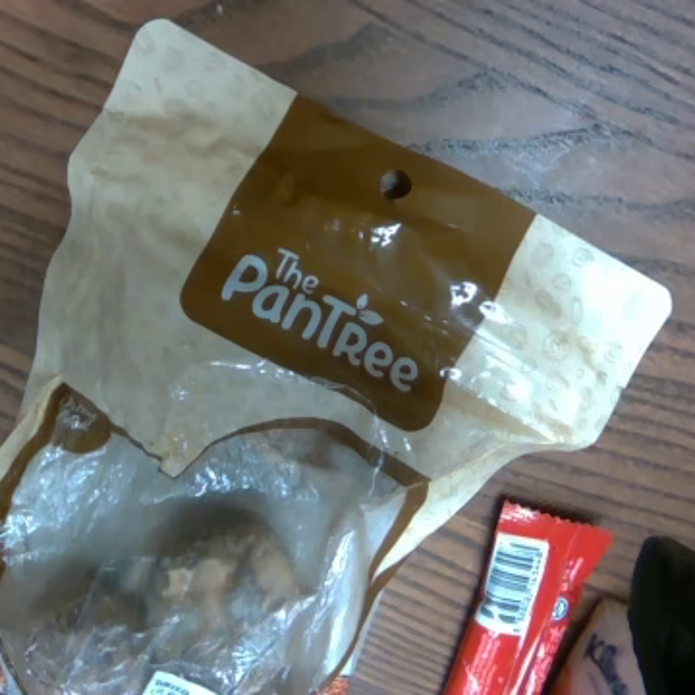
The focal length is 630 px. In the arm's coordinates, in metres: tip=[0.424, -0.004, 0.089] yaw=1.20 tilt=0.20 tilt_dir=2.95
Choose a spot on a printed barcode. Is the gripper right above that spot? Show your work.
Printed barcode: pixel (518, 556)
Going straight down, the gripper lands at: (300, 414)
Offset right in the image ~ 0.066 m
Offset up in the image ~ -0.052 m
Image right, in the arm's axes = (cos(yaw), sin(yaw)) = (cos(1.20), sin(1.20)) = (0.362, 0.932)
Image up, in the arm's axes = (-sin(yaw), cos(yaw)) = (-0.932, 0.362)
Move = offset right * image right + offset up * image up = 0.066 * (0.362, 0.932) + (-0.052) * (-0.932, 0.362) = (0.072, 0.043) m
Goal = tip + move = (0.424, -0.004) + (0.072, 0.043) = (0.496, 0.039) m
Distance to move = sqrt(0.072**2 + 0.043**2) = 0.084 m
Lined up (within 0.02 m)? 0.084 >= 0.02, so no
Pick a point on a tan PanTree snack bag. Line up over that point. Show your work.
Tan PanTree snack bag: pixel (334, 334)
Going straight down, the gripper lands at: (300, 414)
Offset right in the image ~ 0.008 m
Offset up in the image ~ 0.020 m
Image right, in the arm's axes = (cos(yaw), sin(yaw)) = (cos(1.20), sin(1.20)) = (0.362, 0.932)
Image up, in the arm's axes = (-sin(yaw), cos(yaw)) = (-0.932, 0.362)
Move = offset right * image right + offset up * image up = 0.008 * (0.362, 0.932) + 0.020 * (-0.932, 0.362) = (-0.016, 0.015) m
Goal = tip + move = (0.424, -0.004) + (-0.016, 0.015) = (0.408, 0.011) m
Distance to move = sqrt((-0.016)**2 + 0.015**2) = 0.022 m
Already lined up (within 0.02 m)? 0.022 >= 0.02, so no
